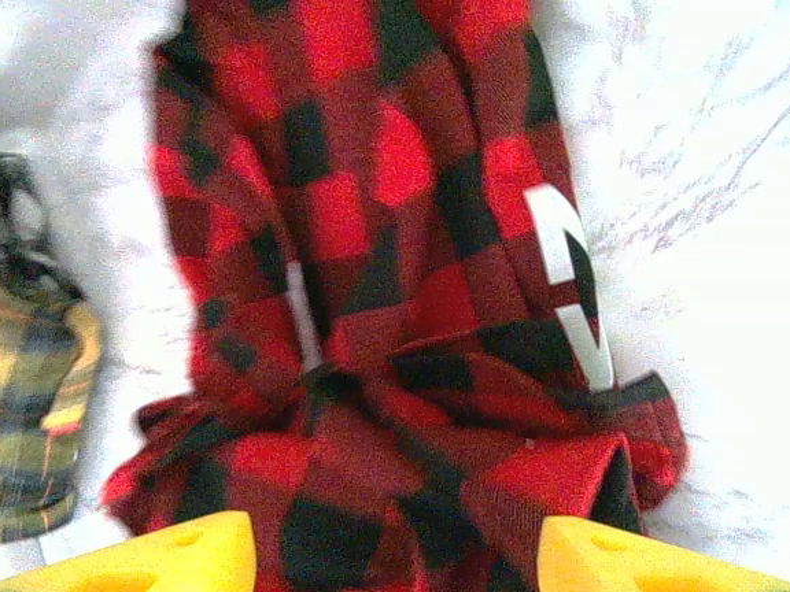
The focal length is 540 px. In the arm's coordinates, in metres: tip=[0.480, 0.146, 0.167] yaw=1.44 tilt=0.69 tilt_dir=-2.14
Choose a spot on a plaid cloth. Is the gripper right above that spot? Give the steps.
Plaid cloth: pixel (361, 143)
Going straight down, the gripper lands at: (584, 407)
Offset right in the picture: about -0.117 m
Offset up in the picture: about 0.099 m
Picture right, in the arm's axes = (cos(yaw), sin(yaw)) = (cos(1.44), sin(1.44)) = (0.130, 0.991)
Picture up, in the arm's axes = (-sin(yaw), cos(yaw)) = (-0.991, 0.130)
Move = offset right * picture right + offset up * picture up = -0.117 * (0.130, 0.991) + 0.099 * (-0.991, 0.130) = (-0.113, -0.103) m
Target = tip + move = (0.480, 0.146) + (-0.113, -0.103) = (0.367, 0.043) m
Distance to move = sqrt((-0.113)^2 + (-0.103)^2) = 0.153 m
Lined up (within 0.02 m)? 0.153 >= 0.02, so no
